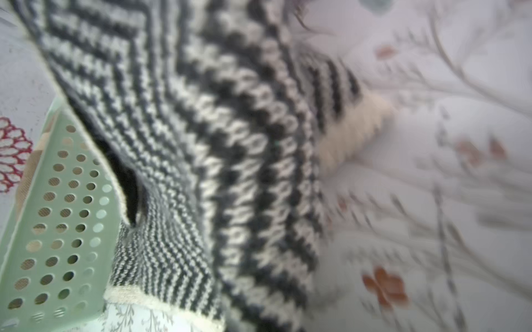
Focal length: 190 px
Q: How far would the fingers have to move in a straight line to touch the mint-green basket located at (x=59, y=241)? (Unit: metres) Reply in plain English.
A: It measures 0.24 metres.
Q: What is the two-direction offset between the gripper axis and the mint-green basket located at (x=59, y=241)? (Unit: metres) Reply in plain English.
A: Move the gripper 0.21 metres to the left and 0.07 metres down.
